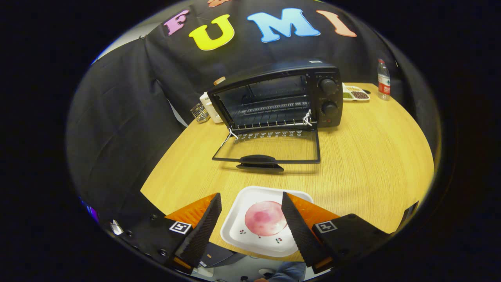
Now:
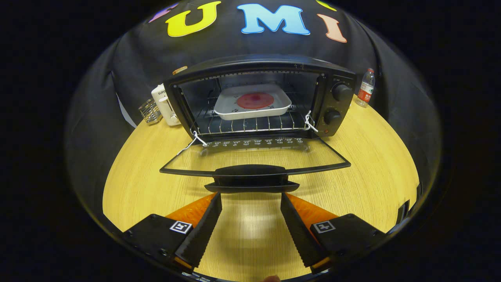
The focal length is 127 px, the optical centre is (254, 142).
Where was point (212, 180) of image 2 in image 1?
[239, 158]
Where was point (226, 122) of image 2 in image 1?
[255, 119]
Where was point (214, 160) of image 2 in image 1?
[243, 146]
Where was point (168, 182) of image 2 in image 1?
[210, 161]
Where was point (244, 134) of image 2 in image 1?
[263, 128]
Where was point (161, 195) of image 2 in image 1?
[203, 169]
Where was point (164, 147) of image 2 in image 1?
[210, 139]
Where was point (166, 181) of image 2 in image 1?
[209, 160]
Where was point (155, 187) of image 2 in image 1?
[200, 164]
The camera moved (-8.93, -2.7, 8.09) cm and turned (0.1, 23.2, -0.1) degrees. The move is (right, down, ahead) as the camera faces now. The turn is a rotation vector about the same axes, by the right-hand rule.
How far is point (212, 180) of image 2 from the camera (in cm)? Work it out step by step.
Match in image 1: (239, 158)
Lens distortion: too large to triangulate
Depth ≈ 19.9 cm
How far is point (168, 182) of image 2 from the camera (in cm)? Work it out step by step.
Match in image 1: (210, 161)
Lens distortion: too large to triangulate
Depth ≈ 18.7 cm
